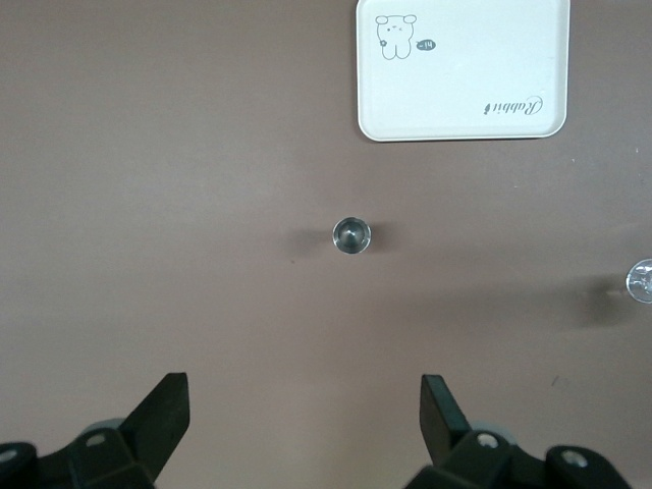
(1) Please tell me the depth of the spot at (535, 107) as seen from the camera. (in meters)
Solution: 0.589
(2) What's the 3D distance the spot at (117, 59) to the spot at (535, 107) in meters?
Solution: 0.637
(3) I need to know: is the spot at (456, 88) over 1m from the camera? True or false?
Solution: false
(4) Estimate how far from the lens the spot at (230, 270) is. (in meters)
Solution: 0.626
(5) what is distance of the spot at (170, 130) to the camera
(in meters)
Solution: 0.605
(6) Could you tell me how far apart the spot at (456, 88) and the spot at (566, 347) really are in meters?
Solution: 0.444
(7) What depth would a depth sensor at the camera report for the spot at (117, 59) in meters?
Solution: 0.596
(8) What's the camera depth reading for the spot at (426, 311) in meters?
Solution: 0.626
